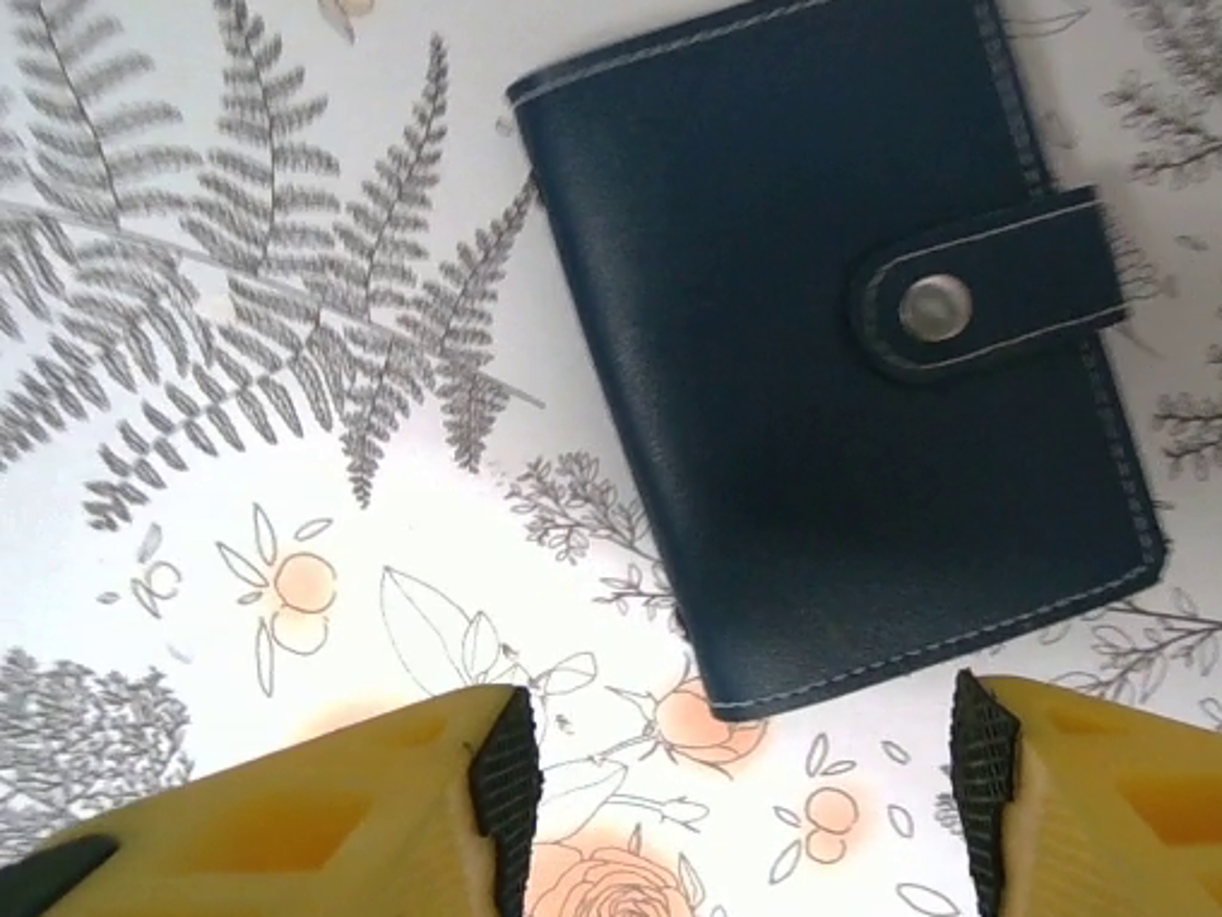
Operator: If the robot turned its wrist camera as little as possible so that the metal snap stud at column 934, row 306 ended up dead centre, would it turn left or right?
Robot: right
Operator: Stitching this image onto the right end of a panorama, would the card holder at column 843, row 292 sit nearer the stitch line than the far edge?
Robot: no
